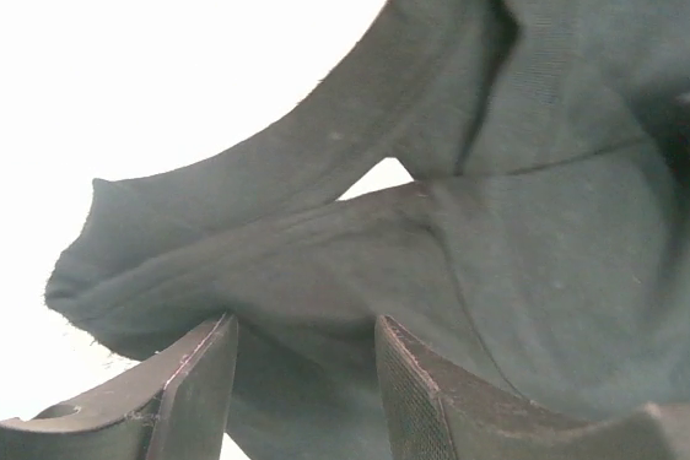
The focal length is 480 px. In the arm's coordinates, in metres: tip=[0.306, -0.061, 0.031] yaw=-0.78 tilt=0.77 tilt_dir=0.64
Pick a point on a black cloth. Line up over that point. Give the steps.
Black cloth: pixel (538, 96)
Where the gripper would land: (301, 324)
Offset right in the image ≈ 0.075 m
Offset up in the image ≈ 0.071 m
Image right, in the arm's axes = (cos(yaw), sin(yaw)) = (cos(-0.78), sin(-0.78)) = (0.711, -0.703)
Image up, in the arm's axes = (-sin(yaw), cos(yaw)) = (0.703, 0.711)
Move = offset right × image right + offset up × image up = 0.075 × (0.711, -0.703) + 0.071 × (0.703, 0.711) = (0.103, -0.002) m
Target = tip + move = (0.306, -0.061) + (0.103, -0.002) = (0.409, -0.063) m
Distance to move = √(0.103² + (-0.002)²) = 0.103 m
Lined up before the move (within 0.02 m)? 0.103 ≥ 0.02, so no
